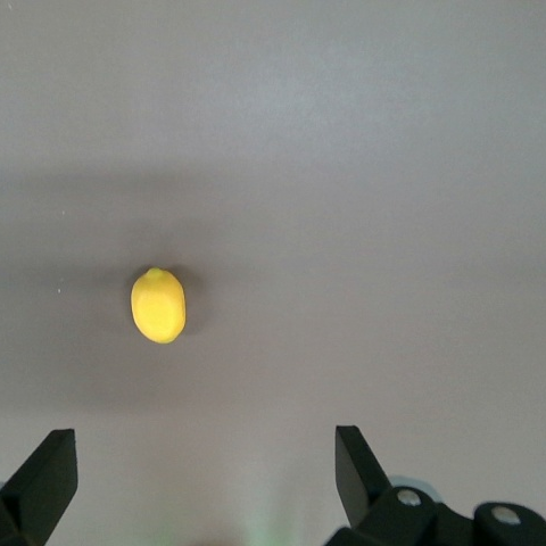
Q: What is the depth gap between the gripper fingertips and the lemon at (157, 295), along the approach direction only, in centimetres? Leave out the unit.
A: 32.6
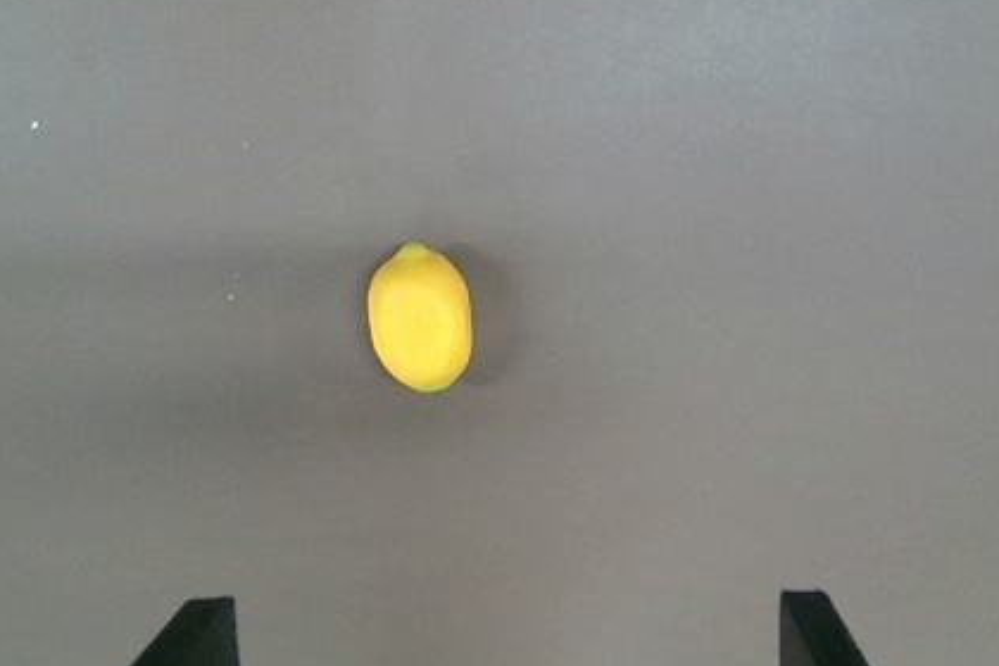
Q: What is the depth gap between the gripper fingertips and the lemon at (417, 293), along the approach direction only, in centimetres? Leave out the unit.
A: 37.4
